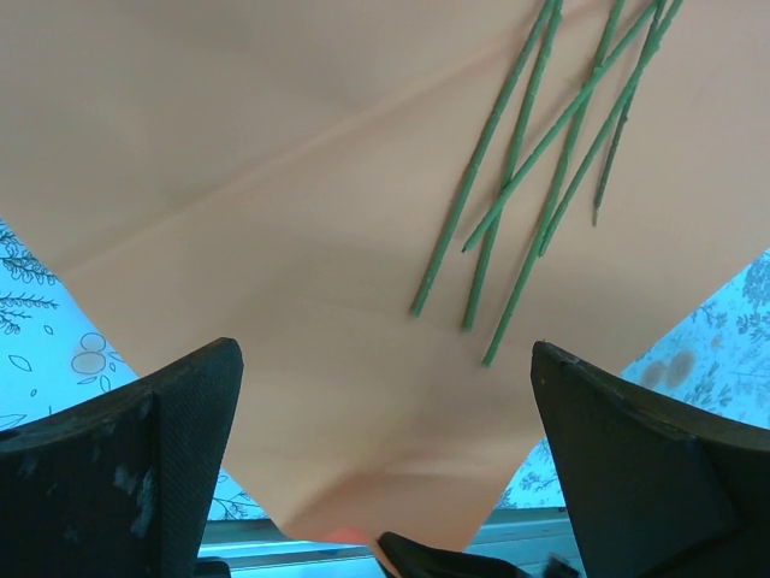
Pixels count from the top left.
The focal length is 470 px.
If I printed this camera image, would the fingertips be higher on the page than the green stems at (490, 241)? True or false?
false
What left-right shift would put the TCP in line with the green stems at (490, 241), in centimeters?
6.4 centimeters to the right
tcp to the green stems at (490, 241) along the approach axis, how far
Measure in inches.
approximately 5.0 inches
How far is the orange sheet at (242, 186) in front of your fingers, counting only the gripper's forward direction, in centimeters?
approximately 9.1 centimeters
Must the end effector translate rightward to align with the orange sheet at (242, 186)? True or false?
false
